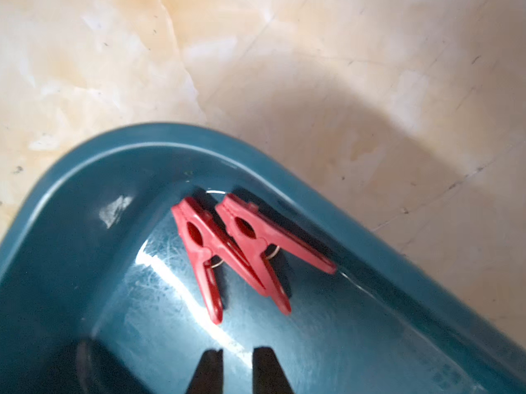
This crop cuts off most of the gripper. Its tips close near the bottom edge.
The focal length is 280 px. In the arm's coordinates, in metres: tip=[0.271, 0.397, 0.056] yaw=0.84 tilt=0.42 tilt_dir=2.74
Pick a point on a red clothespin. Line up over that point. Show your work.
Red clothespin: at (255, 231)
Spot straight below the gripper: (246, 318)
Error right in the image: about 0.004 m
Error up in the image: about 0.042 m
Image right, in the arm's axes = (cos(yaw), sin(yaw)) = (cos(0.84), sin(0.84)) = (0.667, 0.745)
Image up, in the arm's axes = (-sin(yaw), cos(yaw)) = (-0.745, 0.667)
Move = error right * image right + error up * image up = 0.004 * (0.667, 0.745) + 0.042 * (-0.745, 0.667) = (-0.029, 0.031) m
Goal = tip + move = (0.271, 0.397) + (-0.029, 0.031) = (0.242, 0.428) m
Distance to move = sqrt((-0.029)^2 + 0.031^2) = 0.042 m
Lined up before moving (within 0.02 m)? 0.042 >= 0.02, so no
